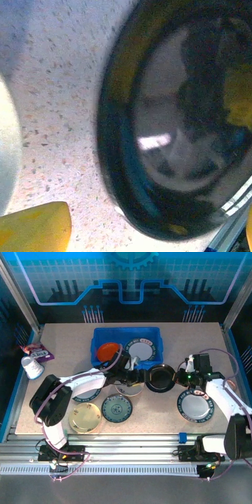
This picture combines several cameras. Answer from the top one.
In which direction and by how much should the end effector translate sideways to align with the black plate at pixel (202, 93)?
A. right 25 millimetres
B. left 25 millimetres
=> A.
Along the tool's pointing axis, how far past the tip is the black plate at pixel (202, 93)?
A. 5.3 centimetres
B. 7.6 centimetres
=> B.
